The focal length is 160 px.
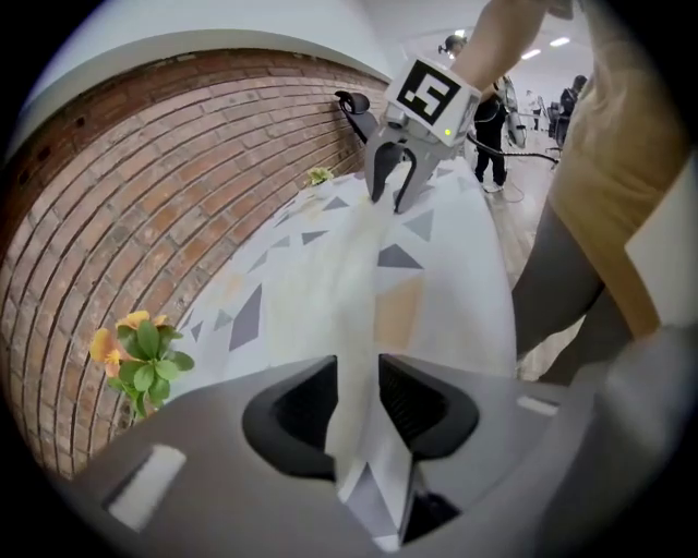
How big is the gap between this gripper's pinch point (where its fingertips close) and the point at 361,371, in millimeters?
24

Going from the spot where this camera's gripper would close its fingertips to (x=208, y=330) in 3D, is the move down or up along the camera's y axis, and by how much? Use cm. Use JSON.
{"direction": "down", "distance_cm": 4.8}

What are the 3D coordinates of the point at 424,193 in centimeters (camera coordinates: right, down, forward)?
(13.1, -15.1, 26.3)

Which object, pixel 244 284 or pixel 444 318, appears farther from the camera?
pixel 244 284

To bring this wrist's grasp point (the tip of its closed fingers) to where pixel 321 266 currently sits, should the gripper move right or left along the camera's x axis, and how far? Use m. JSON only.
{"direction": "left", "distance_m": 0.052}

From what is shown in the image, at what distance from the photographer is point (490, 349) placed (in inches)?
3.63

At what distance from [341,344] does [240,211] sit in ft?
1.756

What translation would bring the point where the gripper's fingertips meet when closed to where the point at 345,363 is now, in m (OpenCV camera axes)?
(-0.014, 0.020, 0.019)

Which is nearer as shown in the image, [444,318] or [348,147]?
[444,318]

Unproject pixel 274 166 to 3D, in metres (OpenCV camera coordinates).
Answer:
(-0.295, -0.420, 0.517)

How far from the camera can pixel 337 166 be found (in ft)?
2.713

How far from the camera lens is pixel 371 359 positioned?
0.124 meters

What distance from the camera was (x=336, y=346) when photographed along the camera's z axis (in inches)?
5.60

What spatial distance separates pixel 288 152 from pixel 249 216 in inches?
13.22

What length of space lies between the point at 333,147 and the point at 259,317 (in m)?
0.967

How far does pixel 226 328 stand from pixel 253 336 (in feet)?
0.274

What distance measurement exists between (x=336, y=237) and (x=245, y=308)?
0.190 meters

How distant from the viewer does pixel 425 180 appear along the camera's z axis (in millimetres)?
188

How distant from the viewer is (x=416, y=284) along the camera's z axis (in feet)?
0.502

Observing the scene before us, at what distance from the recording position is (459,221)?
18.6cm

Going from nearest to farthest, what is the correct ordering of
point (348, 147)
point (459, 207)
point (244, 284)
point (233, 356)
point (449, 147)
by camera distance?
point (449, 147) < point (233, 356) < point (459, 207) < point (244, 284) < point (348, 147)

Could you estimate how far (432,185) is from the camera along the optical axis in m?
0.273

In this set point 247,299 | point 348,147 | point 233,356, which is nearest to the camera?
point 233,356

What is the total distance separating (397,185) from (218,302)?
0.462 meters

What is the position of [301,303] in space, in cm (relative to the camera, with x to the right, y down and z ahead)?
(-6.3, 3.3, 19.6)

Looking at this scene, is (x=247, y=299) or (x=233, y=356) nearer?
(x=233, y=356)

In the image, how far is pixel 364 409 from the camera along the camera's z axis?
99 millimetres
